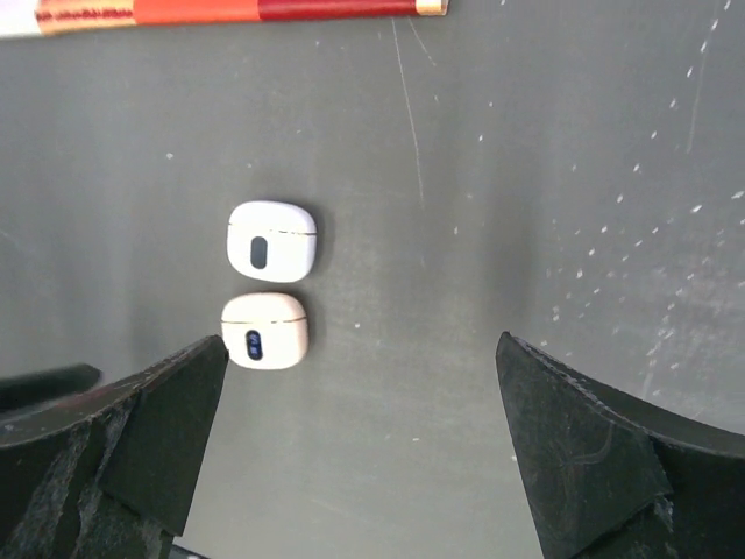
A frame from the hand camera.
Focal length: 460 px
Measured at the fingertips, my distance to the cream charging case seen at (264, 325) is 4.9in.
